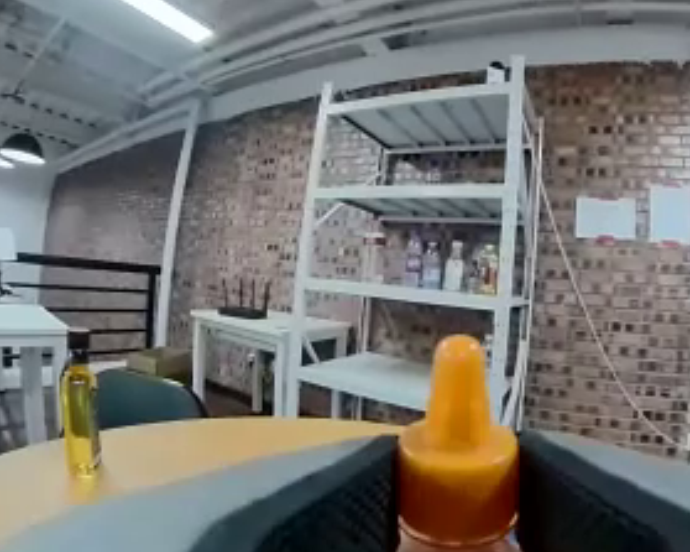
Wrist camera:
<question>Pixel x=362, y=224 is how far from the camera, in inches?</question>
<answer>93.7 in from the camera.</answer>
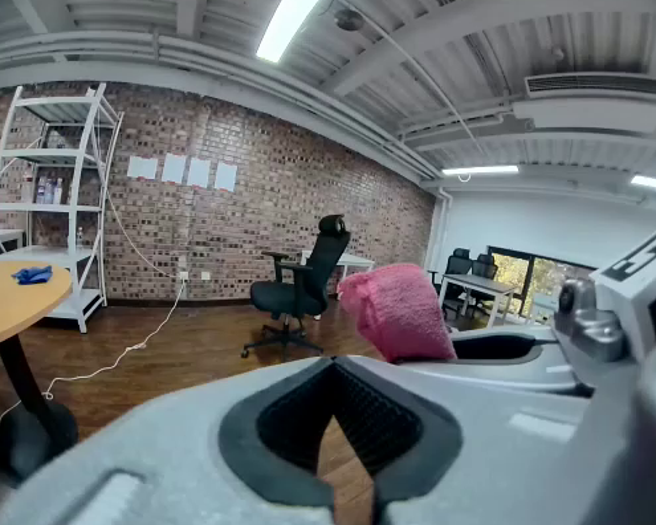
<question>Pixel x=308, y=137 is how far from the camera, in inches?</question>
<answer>95.0 in from the camera.</answer>
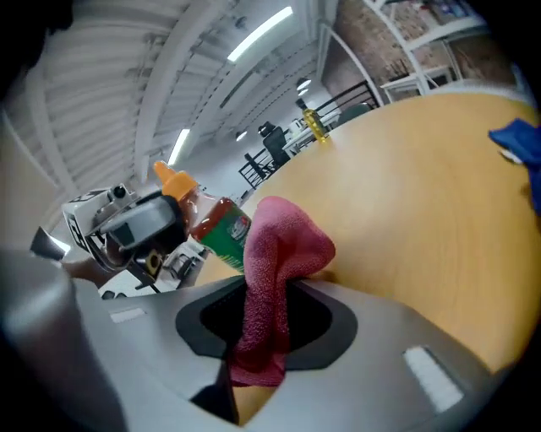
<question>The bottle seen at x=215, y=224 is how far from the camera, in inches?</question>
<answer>4.0 in from the camera.</answer>
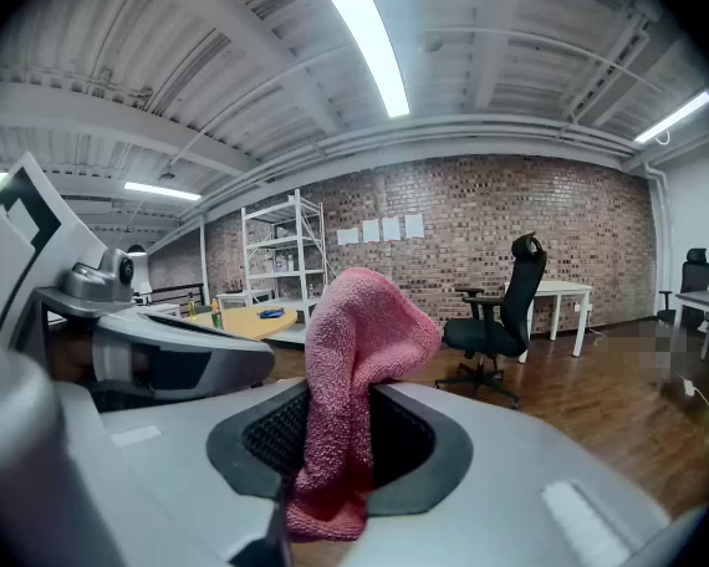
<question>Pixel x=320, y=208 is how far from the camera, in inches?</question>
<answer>101.0 in from the camera.</answer>
